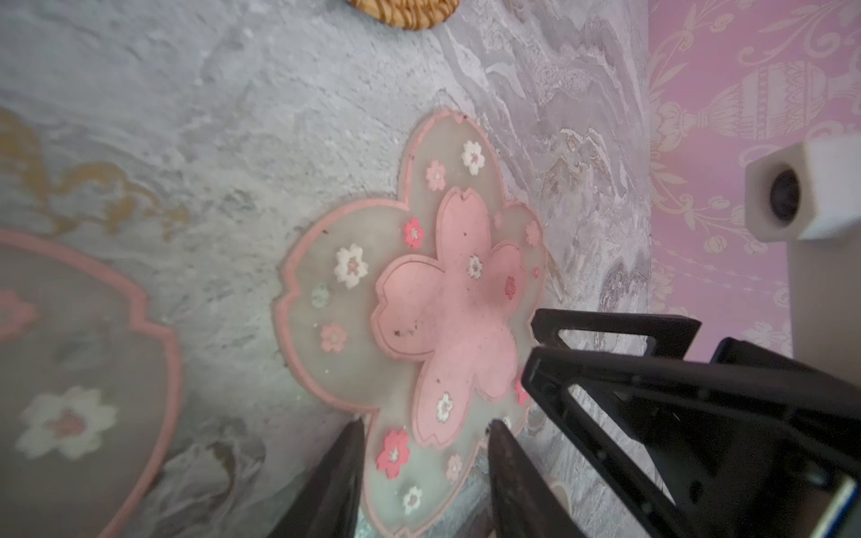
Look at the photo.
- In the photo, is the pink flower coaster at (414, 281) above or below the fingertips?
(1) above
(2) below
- 1
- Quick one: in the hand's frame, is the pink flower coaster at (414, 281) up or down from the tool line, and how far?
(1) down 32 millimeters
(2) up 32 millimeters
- 2
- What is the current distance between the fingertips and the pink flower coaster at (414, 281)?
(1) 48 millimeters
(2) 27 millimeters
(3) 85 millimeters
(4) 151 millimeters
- 1
